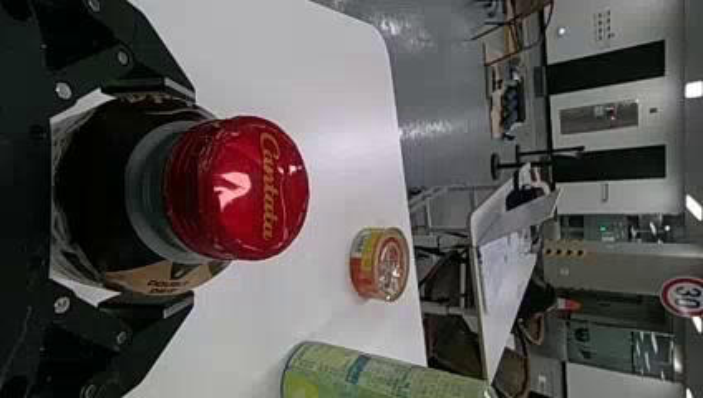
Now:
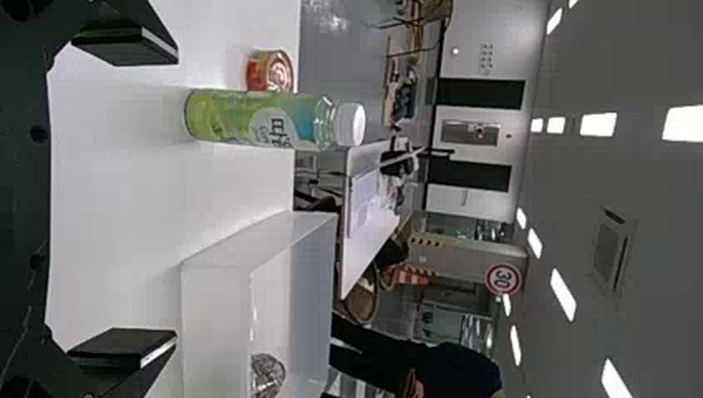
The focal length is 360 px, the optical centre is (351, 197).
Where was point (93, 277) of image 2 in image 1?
out of view
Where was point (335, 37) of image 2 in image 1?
[423, 59]
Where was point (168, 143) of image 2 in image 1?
out of view
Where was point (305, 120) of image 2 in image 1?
out of view
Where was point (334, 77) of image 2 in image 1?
[430, 103]
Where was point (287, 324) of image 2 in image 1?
out of view
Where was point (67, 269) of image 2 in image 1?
out of view
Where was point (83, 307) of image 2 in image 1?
out of view
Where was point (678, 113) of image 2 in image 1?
out of view
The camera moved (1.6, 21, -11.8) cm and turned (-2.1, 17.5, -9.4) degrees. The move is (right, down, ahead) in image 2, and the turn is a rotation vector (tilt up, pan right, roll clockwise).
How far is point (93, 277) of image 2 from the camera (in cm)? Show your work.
Same point in image 1: out of view, so can't triangulate
Depth by eye ≈ 29.4 cm
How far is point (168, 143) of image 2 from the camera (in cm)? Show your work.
Same point in image 1: out of view, so can't triangulate
Depth by eye ≈ 35.0 cm
